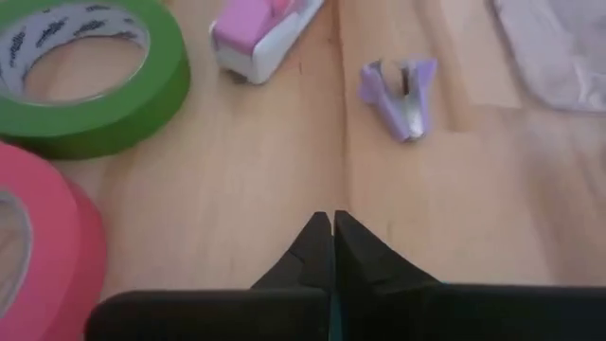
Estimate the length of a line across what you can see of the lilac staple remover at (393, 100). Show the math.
Real size ≈ 4.0 cm
Edge pixels: (365, 100), (428, 100)
Size in the image = 428 - 365 = 63 px
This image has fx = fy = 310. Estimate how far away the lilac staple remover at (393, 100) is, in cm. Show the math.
Distance from the camera = focal length * real size / size in the image = 310 * 4.0 / 63 = 19.7 cm
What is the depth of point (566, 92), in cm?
23.6
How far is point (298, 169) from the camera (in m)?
0.182
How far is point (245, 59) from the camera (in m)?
0.182
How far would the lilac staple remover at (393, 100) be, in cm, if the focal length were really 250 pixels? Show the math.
Distance from the camera = focal length * real size / size in the image = 250 * 4.0 / 63 = 15.9 cm
